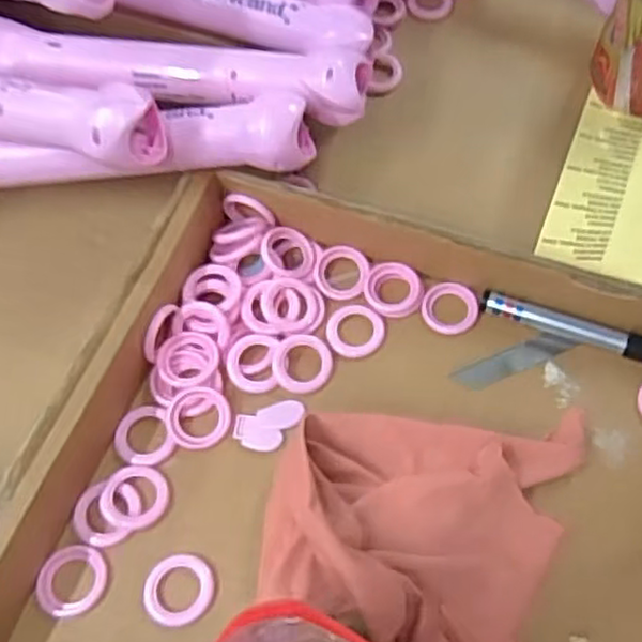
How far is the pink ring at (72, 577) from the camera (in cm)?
42.5
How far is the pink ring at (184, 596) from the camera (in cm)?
42.4
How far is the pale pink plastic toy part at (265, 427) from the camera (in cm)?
46.8
